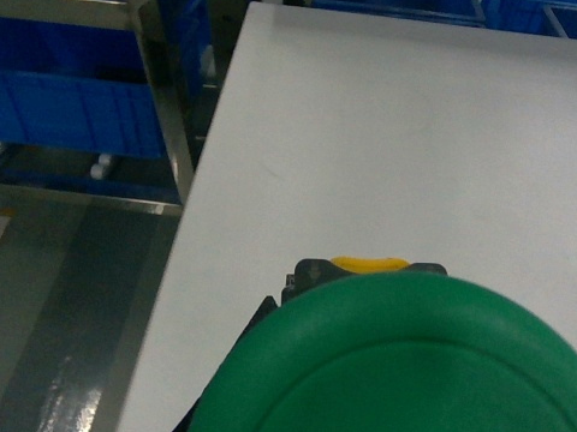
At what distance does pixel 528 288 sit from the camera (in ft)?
0.987

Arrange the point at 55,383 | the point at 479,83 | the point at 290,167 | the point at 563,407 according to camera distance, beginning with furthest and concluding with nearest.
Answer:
the point at 55,383 → the point at 479,83 → the point at 290,167 → the point at 563,407

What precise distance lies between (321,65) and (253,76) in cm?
6.1

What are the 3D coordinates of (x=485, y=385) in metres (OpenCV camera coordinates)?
(0.030, 0.026, 0.074)

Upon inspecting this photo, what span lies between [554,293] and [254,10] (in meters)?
0.349

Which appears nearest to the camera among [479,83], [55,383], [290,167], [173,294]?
[173,294]

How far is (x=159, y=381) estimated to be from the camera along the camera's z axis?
26.3 cm

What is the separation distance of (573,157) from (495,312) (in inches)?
13.83

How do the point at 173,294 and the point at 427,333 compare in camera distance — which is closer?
the point at 427,333

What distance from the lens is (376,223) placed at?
32.3 centimetres

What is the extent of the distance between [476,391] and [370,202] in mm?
264

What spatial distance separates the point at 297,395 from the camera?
0.247 ft

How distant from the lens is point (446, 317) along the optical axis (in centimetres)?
7.9

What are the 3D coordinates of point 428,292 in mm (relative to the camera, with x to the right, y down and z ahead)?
(24, 13, 82)

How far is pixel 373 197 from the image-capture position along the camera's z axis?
0.335 metres

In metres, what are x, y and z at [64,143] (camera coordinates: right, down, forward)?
(-0.450, -0.147, 0.979)

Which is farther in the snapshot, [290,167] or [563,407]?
[290,167]

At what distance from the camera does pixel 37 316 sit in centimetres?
106.2

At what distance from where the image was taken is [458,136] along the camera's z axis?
37.6 cm

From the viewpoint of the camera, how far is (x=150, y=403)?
25.7 centimetres

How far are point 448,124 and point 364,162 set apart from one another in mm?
86

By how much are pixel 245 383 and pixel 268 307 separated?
3.2cm

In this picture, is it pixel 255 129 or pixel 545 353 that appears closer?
pixel 545 353
